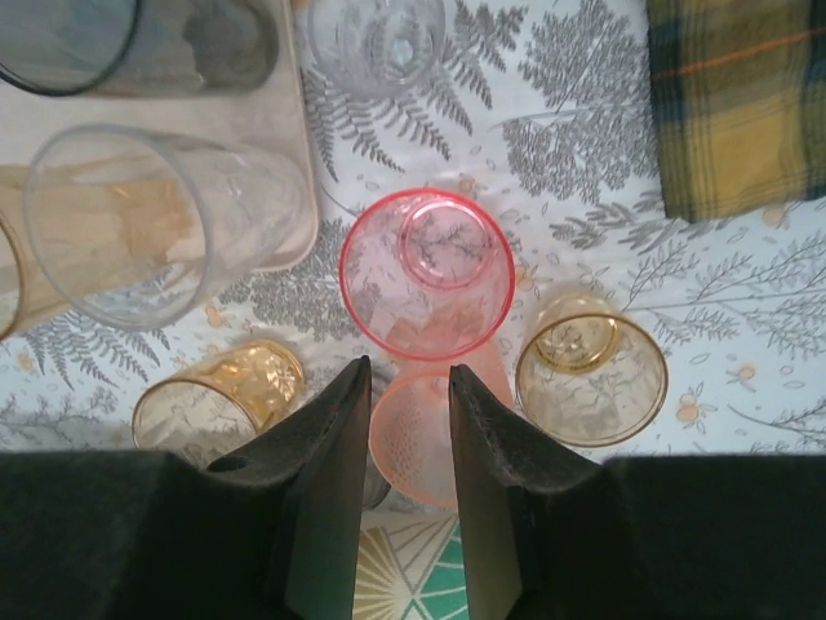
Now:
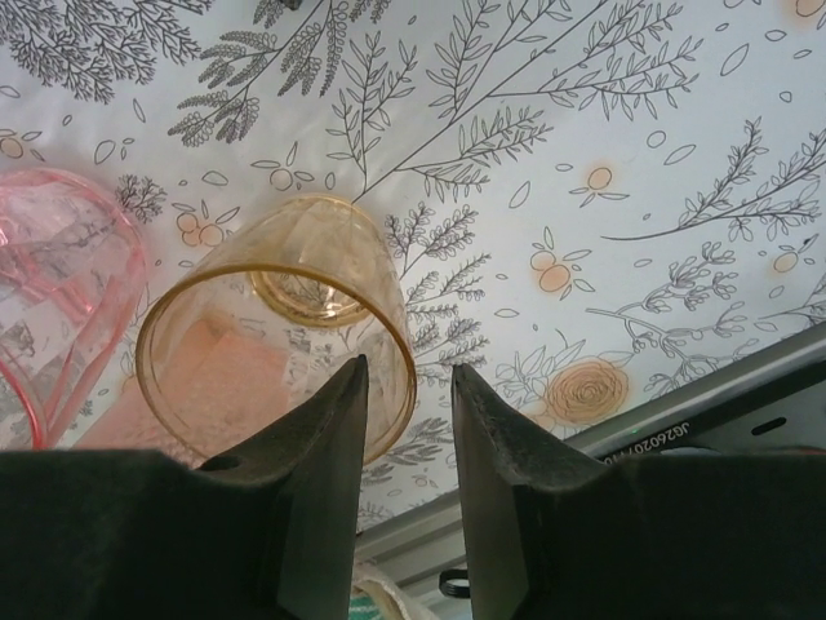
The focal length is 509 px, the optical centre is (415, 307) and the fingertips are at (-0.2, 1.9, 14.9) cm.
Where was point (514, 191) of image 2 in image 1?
[698, 354]
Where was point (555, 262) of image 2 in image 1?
[694, 405]
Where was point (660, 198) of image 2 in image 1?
[771, 402]
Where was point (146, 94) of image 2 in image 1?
[555, 204]
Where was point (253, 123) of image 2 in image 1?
[595, 246]
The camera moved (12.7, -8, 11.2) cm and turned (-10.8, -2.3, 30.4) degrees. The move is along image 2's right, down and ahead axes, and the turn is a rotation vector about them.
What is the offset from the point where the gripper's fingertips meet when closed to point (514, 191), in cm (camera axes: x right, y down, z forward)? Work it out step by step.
Same point in image 1: (698, 354)
Lens distortion: small
Corrected for the turn = (698, 354) rotated by (10.8, 2.3, -30.4) degrees = (691, 99)
Disparity in x = 691 - 514 = 177 px
Pixels from centre = 691 - 415 = 276 px
Depth = (focal length * move right - pixels from centre * move ahead) / disparity = (509 * 12.7 - 276 * 11.2) / 177 = (6464.3 - 3091.2) / 177 = 3373.1 / 177 = 19.1 cm
Right of the camera = (x - centre x) * depth / focal length = (514 - 415) * 19.1 / 509 = 3.7 cm
Down from the camera = (y - centre y) * depth / focal length = (191 - 307) * 19.1 / 509 = -4.4 cm
From the fingertips = (right, down, depth) - fingertips = (3.7, -4.4, 19.1) - (-0.2, 1.9, 14.9) = (3.9, -6.3, 4.2) cm
Is that point where the fingertips would close? no
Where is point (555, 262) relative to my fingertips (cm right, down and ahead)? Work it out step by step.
Same point in image 1: (694, 405)
Lens distortion: small
Corrected for the turn = (694, 405) rotated by (10.8, 2.3, -30.4) degrees = (710, 149)
Disparity in x = 710 - 555 = 155 px
Pixels from centre = 710 - 415 = 295 px
Depth = (focal length * move right - pixels from centre * move ahead) / disparity = (509 * 12.7 - 295 * 11.2) / 155 = (6464.3 - 3304) / 155 = 3160.3 / 155 = 20.4 cm
Right of the camera = (x - centre x) * depth / focal length = (555 - 415) * 20.4 / 509 = 5.6 cm
Down from the camera = (y - centre y) * depth / focal length = (262 - 307) * 20.4 / 509 = -1.8 cm
From the fingertips = (right, down, depth) - fingertips = (5.6, -1.8, 20.4) - (-0.2, 1.9, 14.9) = (5.8, -3.7, 5.5) cm
Is that point where the fingertips would close? no
